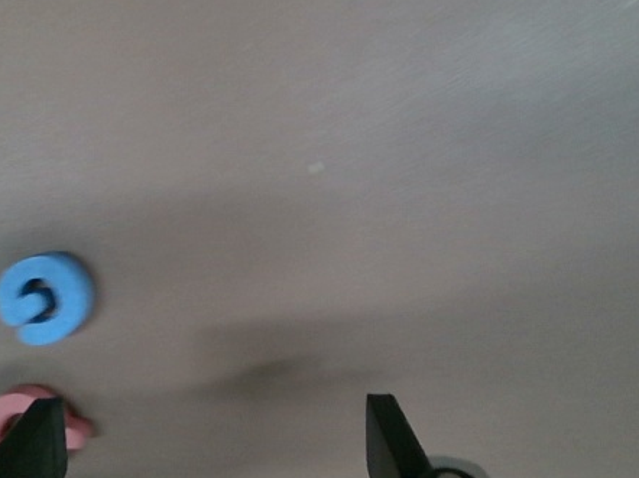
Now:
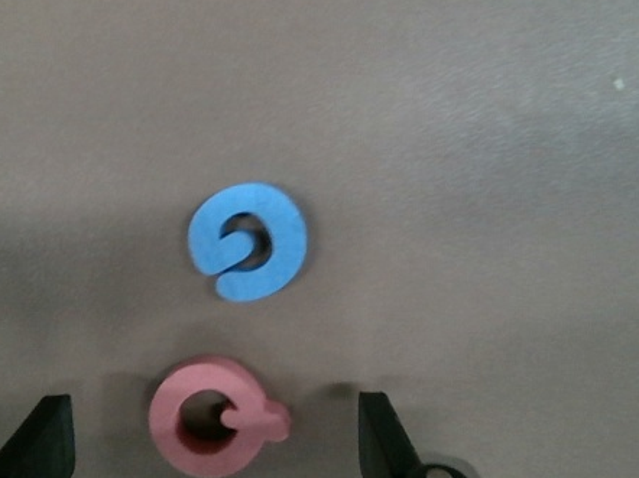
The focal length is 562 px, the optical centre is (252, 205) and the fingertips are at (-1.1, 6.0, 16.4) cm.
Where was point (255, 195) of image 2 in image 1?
[42, 265]
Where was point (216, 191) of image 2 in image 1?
[18, 260]
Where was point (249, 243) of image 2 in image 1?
[42, 300]
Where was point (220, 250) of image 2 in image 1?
[18, 308]
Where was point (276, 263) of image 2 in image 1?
[63, 315]
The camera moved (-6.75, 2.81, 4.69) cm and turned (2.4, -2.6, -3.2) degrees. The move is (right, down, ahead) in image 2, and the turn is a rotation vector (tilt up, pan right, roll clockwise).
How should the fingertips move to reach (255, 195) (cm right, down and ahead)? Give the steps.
Match in image 1: (42, 265)
Lens distortion: small
Corrected for the turn = (42, 265) rotated by (-2.4, 2.6, 3.2) degrees = (66, 277)
Shift in x = 66 - 255 = -189 px
Pixels from centre = 66 - 252 = -186 px
Depth = (focal length * move right - pixels from centre * move ahead) / shift = (562 * (-6.75) - (-186) * 4.69) / (-189) = (-3793.5 - (-872.34)) / (-189) = -2921.16 / (-189) = 15.5 cm
Right of the camera = (x - centre x) * depth / focal length = (255 - 252) * 15.5 / 562 = 0.1 cm
Down from the camera = (y - centre y) * depth / focal length = (195 - 205) * 15.5 / 562 = -0.3 cm
Offset = (right, down, depth) - fingertips = (0.1, -0.3, 15.5) - (-1.1, 6.0, 16.4) = (1.2, -6.3, -0.9) cm
Would the fingertips close on that exact spot? no
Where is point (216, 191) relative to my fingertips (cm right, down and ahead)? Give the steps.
Match in image 1: (18, 260)
Lens distortion: small
Corrected for the turn = (18, 260) rotated by (-2.4, 2.6, 3.2) degrees = (43, 270)
Shift in x = 43 - 216 = -173 px
Pixels from centre = 43 - 252 = -209 px
Depth = (focal length * move right - pixels from centre * move ahead) / shift = (562 * (-6.75) - (-209) * 4.69) / (-173) = (-3793.5 - (-980.21)) / (-173) = -2813.29 / (-173) = 16.3 cm
Right of the camera = (x - centre x) * depth / focal length = (216 - 252) * 16.3 / 562 = -1.0 cm
Down from the camera = (y - centre y) * depth / focal length = (191 - 205) * 16.3 / 562 = -0.4 cm
Offset = (right, down, depth) - fingertips = (-1.0, -0.4, 16.3) - (-1.1, 6.0, 16.4) = (0.1, -6.4, -0.1) cm
Would the fingertips close on that exact spot? no
